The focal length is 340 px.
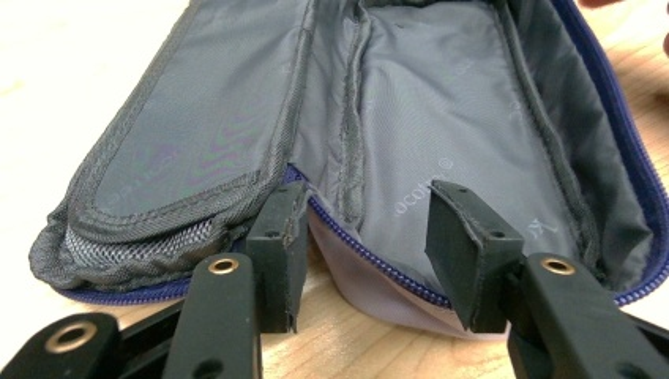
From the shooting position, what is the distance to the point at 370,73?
19.5 cm

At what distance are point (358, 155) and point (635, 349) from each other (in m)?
0.123

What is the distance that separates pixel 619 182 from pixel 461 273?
0.096 m

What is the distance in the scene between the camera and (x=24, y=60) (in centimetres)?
20.4

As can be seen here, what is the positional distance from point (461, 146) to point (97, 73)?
0.691 ft

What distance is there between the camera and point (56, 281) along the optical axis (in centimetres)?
11.0

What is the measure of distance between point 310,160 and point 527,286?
0.103 meters

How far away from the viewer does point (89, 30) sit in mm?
230

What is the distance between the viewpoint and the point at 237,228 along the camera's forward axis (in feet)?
0.351

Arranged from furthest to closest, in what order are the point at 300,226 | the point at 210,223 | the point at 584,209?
the point at 584,209 > the point at 210,223 > the point at 300,226

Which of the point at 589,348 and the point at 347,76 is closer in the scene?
the point at 589,348

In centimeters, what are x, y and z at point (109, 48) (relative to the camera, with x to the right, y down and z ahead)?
(-14.3, -9.0, 21.7)

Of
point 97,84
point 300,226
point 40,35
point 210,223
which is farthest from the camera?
point 40,35

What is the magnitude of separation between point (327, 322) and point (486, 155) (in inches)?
4.38

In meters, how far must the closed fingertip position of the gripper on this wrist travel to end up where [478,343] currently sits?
0.059

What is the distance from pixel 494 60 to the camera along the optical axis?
0.675 ft

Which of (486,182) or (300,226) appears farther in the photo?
(486,182)

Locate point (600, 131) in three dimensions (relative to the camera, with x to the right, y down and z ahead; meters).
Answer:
(0.115, -0.024, 0.145)

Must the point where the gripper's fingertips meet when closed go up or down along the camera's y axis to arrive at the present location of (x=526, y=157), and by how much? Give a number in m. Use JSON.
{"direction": "up", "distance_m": 0.022}

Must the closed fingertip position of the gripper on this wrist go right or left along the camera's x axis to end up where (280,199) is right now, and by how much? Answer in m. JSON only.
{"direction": "left", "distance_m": 0.024}

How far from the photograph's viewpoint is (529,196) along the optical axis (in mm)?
152

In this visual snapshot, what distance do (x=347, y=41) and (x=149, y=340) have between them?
19.8 cm

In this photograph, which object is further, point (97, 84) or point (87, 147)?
point (97, 84)

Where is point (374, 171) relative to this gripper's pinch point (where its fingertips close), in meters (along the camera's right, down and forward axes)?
(0.008, -0.015, 0.044)

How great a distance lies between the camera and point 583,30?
0.556 feet

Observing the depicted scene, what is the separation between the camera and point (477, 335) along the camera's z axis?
0.369ft

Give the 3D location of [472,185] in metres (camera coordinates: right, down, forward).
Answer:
(0.063, -0.002, 0.154)
